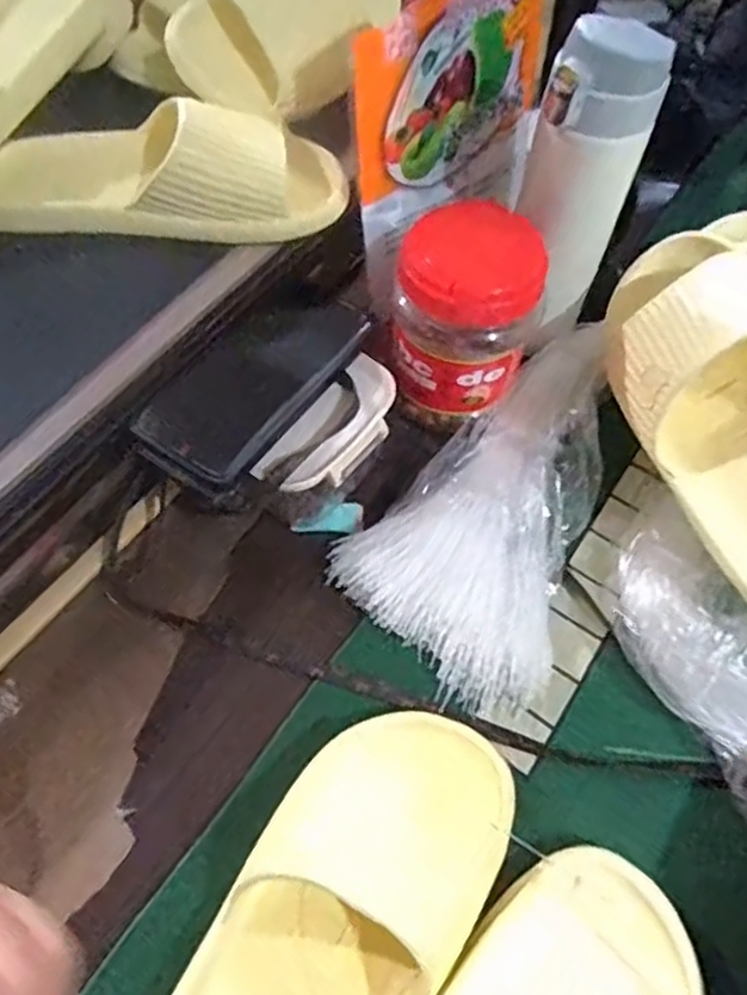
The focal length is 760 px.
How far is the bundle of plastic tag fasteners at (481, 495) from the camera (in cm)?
48.1
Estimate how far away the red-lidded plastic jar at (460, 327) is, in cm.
48.7
